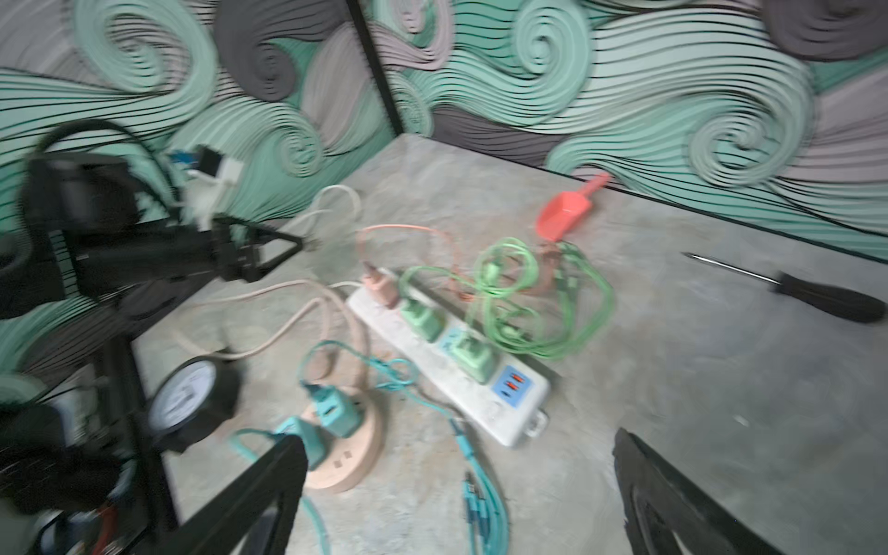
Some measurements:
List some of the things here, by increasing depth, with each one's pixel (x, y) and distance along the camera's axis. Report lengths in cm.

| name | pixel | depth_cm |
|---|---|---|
| green plug | [477, 357] | 31.5 |
| teal plug | [336, 413] | 31.6 |
| white power strip | [507, 407] | 32.4 |
| round wooden power strip | [348, 460] | 32.9 |
| green plug | [424, 320] | 36.1 |
| green cable | [518, 341] | 38.3 |
| teal cable | [234, 440] | 40.5 |
| pink plug | [383, 287] | 41.0 |
| black round gauge | [202, 393] | 41.9 |
| red plastic scoop | [564, 211] | 49.1 |

